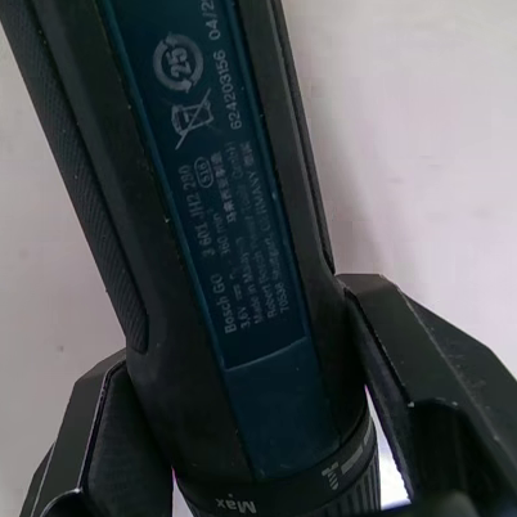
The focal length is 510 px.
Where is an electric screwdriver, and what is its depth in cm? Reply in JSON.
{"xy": [170, 107], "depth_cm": 5.8}
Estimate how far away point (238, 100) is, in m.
0.059
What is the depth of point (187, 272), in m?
0.063
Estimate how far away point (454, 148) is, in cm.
9.7
